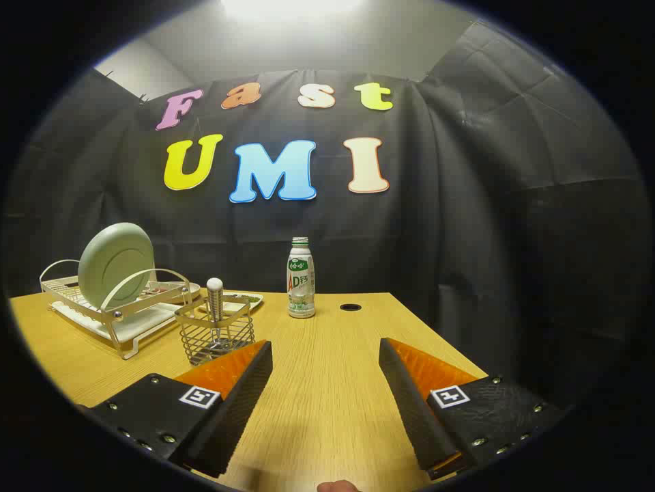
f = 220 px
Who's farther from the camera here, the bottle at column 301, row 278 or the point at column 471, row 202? point at column 471, row 202
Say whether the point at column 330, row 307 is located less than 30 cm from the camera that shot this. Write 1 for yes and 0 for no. 0
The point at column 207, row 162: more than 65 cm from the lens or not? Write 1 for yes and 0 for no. 1
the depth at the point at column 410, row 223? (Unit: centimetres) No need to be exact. 84
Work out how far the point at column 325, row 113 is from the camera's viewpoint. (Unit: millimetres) 861
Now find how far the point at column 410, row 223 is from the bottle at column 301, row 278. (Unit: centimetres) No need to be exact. 56
